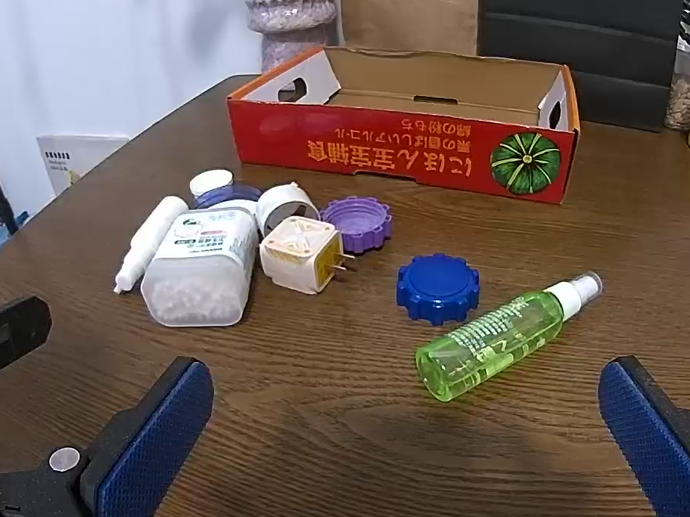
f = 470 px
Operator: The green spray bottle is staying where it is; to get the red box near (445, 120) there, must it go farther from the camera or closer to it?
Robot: closer
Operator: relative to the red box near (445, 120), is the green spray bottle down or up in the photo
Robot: down
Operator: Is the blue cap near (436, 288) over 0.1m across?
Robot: no
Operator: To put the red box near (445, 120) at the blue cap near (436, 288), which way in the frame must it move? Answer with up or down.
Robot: down
